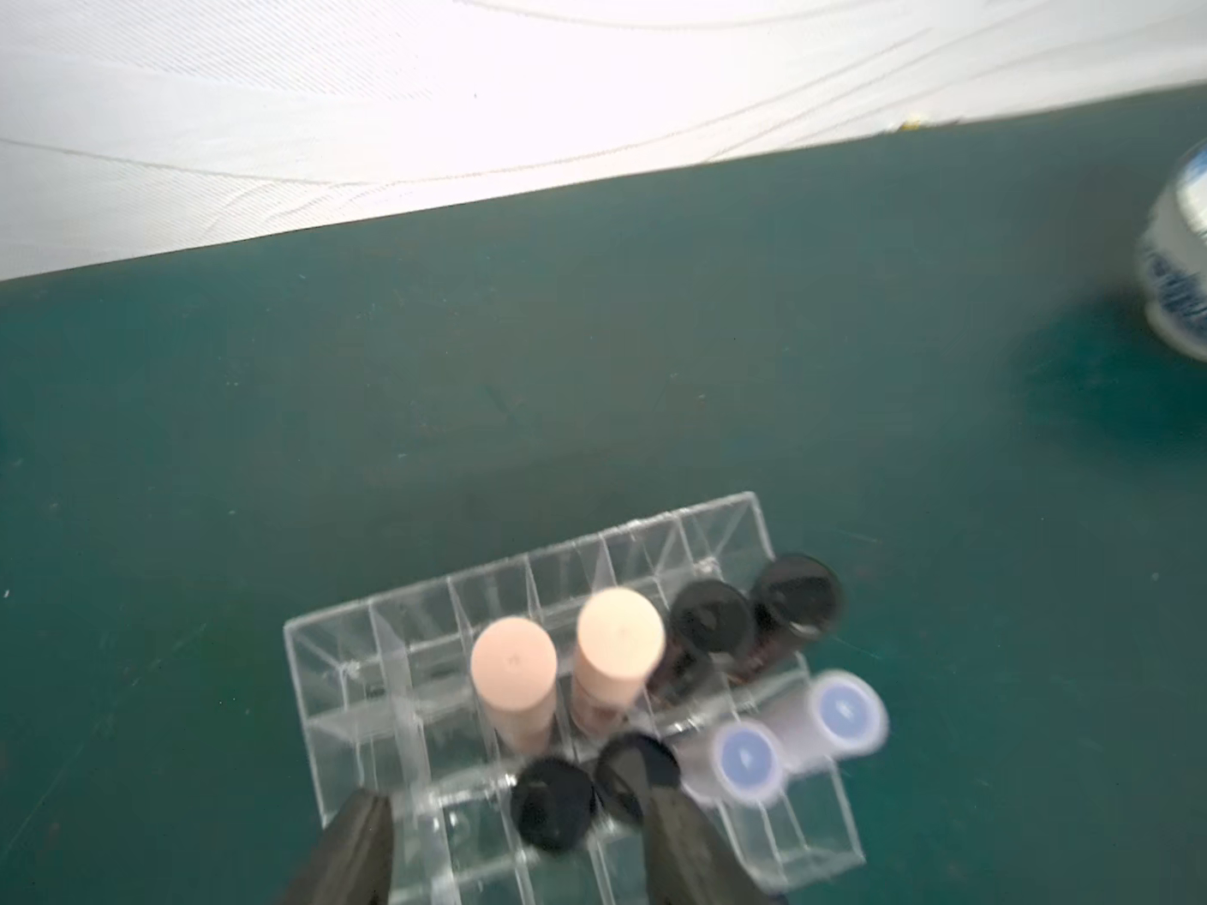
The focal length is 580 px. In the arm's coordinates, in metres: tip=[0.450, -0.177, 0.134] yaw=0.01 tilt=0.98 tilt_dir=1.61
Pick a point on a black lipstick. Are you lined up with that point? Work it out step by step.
Black lipstick: pixel (552, 806)
Going straight down, the gripper lands at: (528, 829)
Gap right in the picture ~ 0.006 m
Gap up in the picture ~ 0.005 m
Picture right, in the arm's axes = (cos(yaw), sin(yaw)) = (cos(0.01), sin(0.01)) = (1.000, 0.010)
Picture up, in the arm's axes = (-sin(yaw), cos(yaw)) = (-0.010, 1.000)
Move = gap right * picture right + gap up * picture up = 0.006 * (1.000, 0.010) + 0.005 * (-0.010, 1.000) = (0.006, 0.005) m
Target = tip + move = (0.450, -0.177) + (0.006, 0.005) = (0.456, -0.172) m
Length of the move = sqrt(0.006**2 + 0.005**2) = 0.008 m
Lined up (within 0.02 m)? 0.008 < 0.02, so yes
